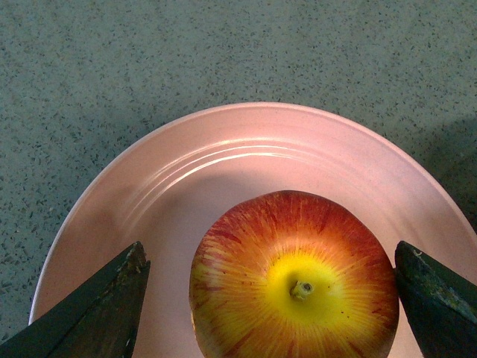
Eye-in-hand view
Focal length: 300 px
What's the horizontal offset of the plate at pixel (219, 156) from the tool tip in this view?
The left/right gap between the gripper fingers and the plate at pixel (219, 156) measures 0.8 inches to the left.
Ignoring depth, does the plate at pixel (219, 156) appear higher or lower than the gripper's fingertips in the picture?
The plate at pixel (219, 156) is higher in the picture.
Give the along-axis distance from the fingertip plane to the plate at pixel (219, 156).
Along the gripper's pointing direction, the plate at pixel (219, 156) lies ahead of the fingertips by 3.0 inches.
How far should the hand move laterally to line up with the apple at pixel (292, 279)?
Measured sideways from the fingers, the position of the apple at pixel (292, 279) is 0.3 inches to the right.
